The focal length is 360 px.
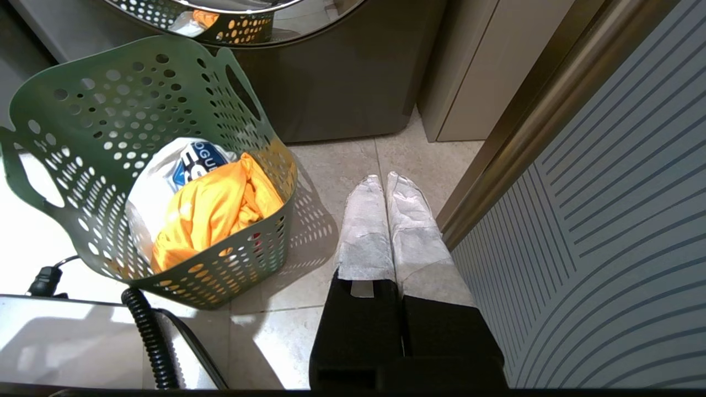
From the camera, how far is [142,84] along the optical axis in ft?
2.021

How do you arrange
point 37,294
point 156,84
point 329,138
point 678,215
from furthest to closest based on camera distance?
point 329,138, point 156,84, point 37,294, point 678,215

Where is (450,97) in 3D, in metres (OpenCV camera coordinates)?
(0.205, -0.224, 0.781)

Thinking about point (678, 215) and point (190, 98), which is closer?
point (678, 215)

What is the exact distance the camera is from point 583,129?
310 millimetres

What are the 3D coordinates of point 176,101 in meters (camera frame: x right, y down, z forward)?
(-0.344, -0.187, 0.673)

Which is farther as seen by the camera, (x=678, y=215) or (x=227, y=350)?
(x=227, y=350)

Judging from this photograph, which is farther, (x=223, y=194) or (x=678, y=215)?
(x=223, y=194)

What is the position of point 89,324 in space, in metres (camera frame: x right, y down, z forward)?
(-0.314, 0.146, 0.411)

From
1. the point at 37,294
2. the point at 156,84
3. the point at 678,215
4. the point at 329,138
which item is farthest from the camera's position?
the point at 329,138

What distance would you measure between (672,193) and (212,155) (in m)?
0.656

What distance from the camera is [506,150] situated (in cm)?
38.3

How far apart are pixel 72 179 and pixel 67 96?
0.130 metres

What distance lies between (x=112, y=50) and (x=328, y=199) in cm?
47.4

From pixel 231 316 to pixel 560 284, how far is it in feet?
1.824

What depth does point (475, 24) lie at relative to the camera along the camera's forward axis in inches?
24.69

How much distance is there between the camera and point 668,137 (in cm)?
23.9

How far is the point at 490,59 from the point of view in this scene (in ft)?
2.259

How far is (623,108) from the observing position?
0.268 metres

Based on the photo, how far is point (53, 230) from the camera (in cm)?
71.8

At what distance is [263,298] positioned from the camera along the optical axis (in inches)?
27.40

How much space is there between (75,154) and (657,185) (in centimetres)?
73.9

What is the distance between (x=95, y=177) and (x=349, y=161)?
0.507 meters
